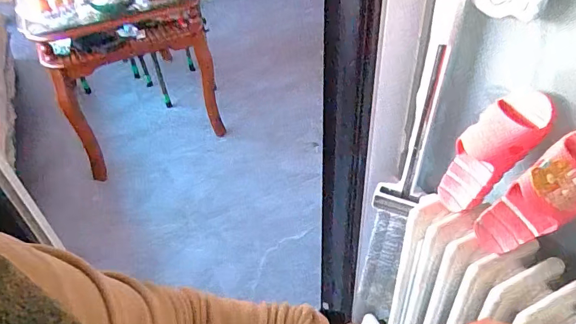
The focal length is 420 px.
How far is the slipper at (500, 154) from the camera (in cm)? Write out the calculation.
Opposite edges: (547, 95), (441, 203)
Actual size parallel to the image plane ~ 24.1 cm
Size in the image = sqrt((547 - 441)**2 + (203 - 95)**2) = 151 px
Depth = focal length * actual size / size in the image = 420 * 24.1 / 151 = 67.0 cm
